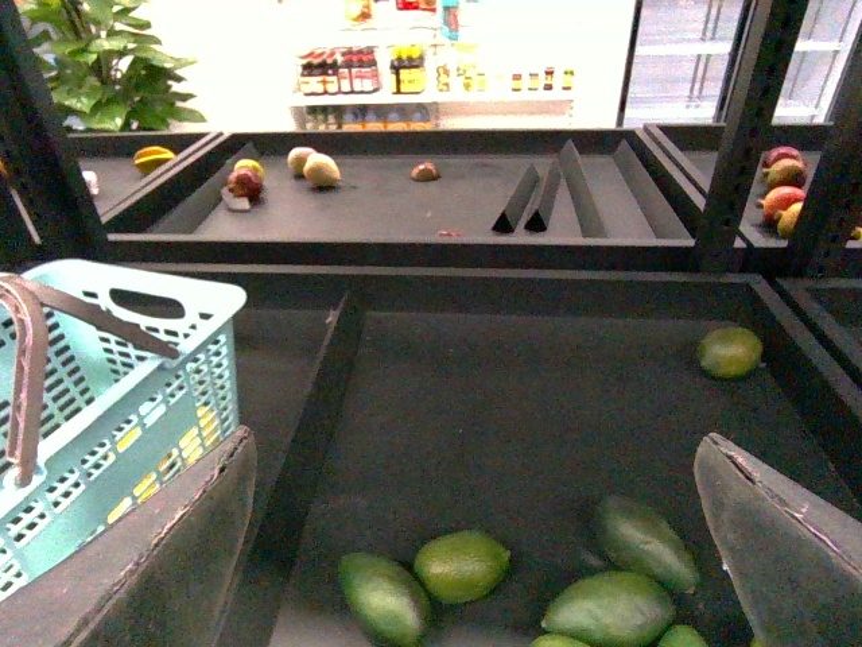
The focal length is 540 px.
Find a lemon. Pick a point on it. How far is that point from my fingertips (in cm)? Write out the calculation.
Where the fingertips would meet: at (473, 450), depth ~ 10.0 cm
Lemon: at (462, 565), depth ~ 46.5 cm
Ahead = object depth - fingertip depth = 46.5 - 10.0 = 36.5 cm
Right of the fingertips ~ 1.9 cm
Down from the fingertips ~ 18.2 cm
Total distance = sqrt(ahead**2 + right**2 + down**2) = sqrt(36.5**2 + 1.9**2 + 18.2**2) = 40.8 cm
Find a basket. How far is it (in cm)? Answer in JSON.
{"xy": [97, 425], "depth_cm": 37.3}
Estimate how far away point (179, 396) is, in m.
0.479
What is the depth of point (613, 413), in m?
0.681
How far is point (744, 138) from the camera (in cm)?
72.4
